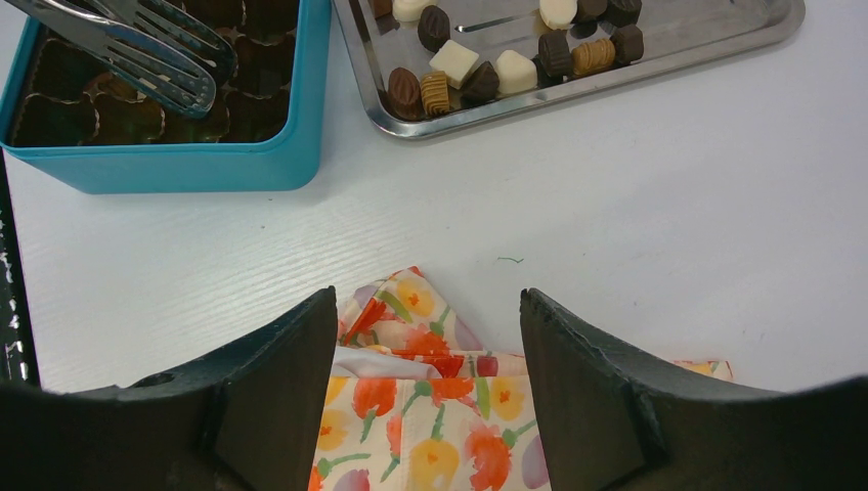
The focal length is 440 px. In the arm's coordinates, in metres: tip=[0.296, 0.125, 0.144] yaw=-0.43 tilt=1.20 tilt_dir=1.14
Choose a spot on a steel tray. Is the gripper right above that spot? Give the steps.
Steel tray: at (697, 31)
Where the gripper would land: (428, 337)
Gap right in the image ≈ 0.211 m
Gap up in the image ≈ 0.239 m
Image right, in the arm's axes = (cos(yaw), sin(yaw)) = (cos(-0.43), sin(-0.43)) = (0.909, -0.417)
Image up, in the arm's axes = (-sin(yaw), cos(yaw)) = (0.417, 0.909)
Move = gap right × image right + gap up × image up = 0.211 × (0.909, -0.417) + 0.239 × (0.417, 0.909) = (0.291, 0.129) m
Target = tip + move = (0.296, 0.125) + (0.291, 0.129) = (0.587, 0.254) m
Length of the move = √(0.291² + 0.129²) = 0.318 m
Lined up (within 0.02 m)? 0.318 ≥ 0.02, so no
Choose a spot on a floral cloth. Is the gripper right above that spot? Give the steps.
Floral cloth: at (438, 434)
Where the gripper would land: (428, 337)
Gap right in the image ≈ 0.006 m
Gap up in the image ≈ -0.053 m
Image right, in the arm's axes = (cos(yaw), sin(yaw)) = (cos(-0.43), sin(-0.43)) = (0.909, -0.417)
Image up, in the arm's axes = (-sin(yaw), cos(yaw)) = (0.417, 0.909)
Move = gap right × image right + gap up × image up = 0.006 × (0.909, -0.417) + (-0.053) × (0.417, 0.909) = (-0.017, -0.051) m
Target = tip + move = (0.296, 0.125) + (-0.017, -0.051) = (0.279, 0.074) m
Length of the move = √((-0.017)² + (-0.051)²) = 0.054 m
Lined up (within 0.02 m)? 0.054 ≥ 0.02, so no
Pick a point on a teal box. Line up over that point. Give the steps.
Teal box: at (275, 164)
Where the gripper would land: (428, 337)
Gap right in the image ≈ -0.096 m
Gap up in the image ≈ 0.103 m
Image right, in the arm's axes = (cos(yaw), sin(yaw)) = (cos(-0.43), sin(-0.43)) = (0.909, -0.417)
Image up, in the arm's axes = (-sin(yaw), cos(yaw)) = (0.417, 0.909)
Move = gap right × image right + gap up × image up = -0.096 × (0.909, -0.417) + 0.103 × (0.417, 0.909) = (-0.044, 0.134) m
Target = tip + move = (0.296, 0.125) + (-0.044, 0.134) = (0.252, 0.259) m
Length of the move = √((-0.044)² + 0.134²) = 0.141 m
Already lined up (within 0.02 m)? 0.141 ≥ 0.02, so no
